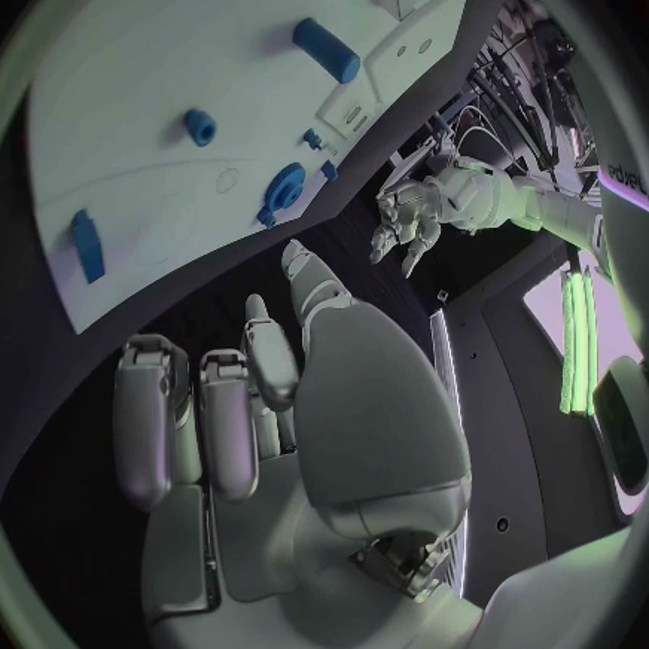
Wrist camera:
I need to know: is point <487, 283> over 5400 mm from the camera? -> No.
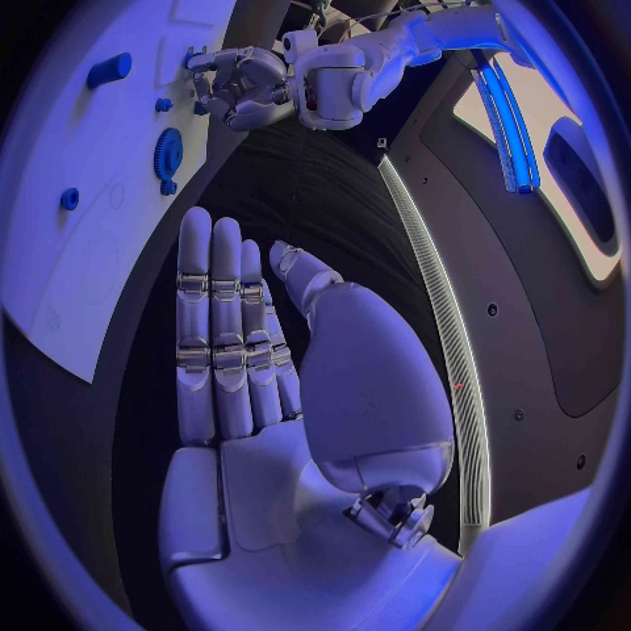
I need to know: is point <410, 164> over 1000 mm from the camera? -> Yes.
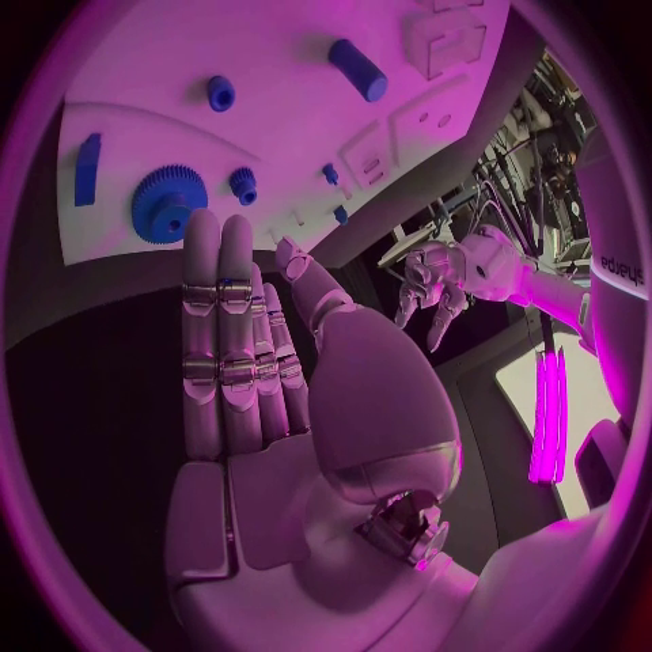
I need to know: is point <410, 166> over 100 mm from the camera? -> Yes.
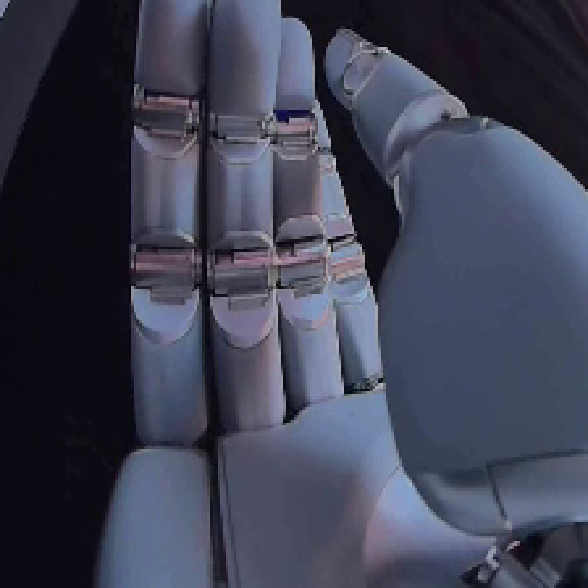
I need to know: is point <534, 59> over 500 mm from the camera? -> Yes.
